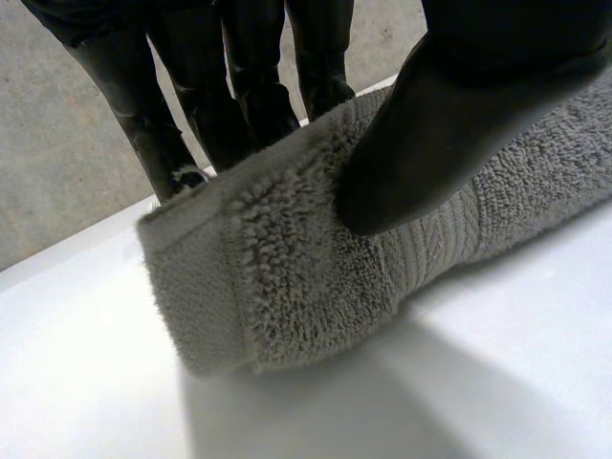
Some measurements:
Roughly how far is the surface at column 24, row 133 from the surface at column 74, row 150 in the actual scene? Roughly is fine.

6cm.

I need to know if the surface at column 100, row 157 is closer than 30cm to the camera. (Y/N)

N.

the camera and the surface at column 65, row 205 more than 24cm apart? (Y/N)

Y.

Depth of the surface at column 74, row 150 from the viewer? Roughly is fine.

54cm.

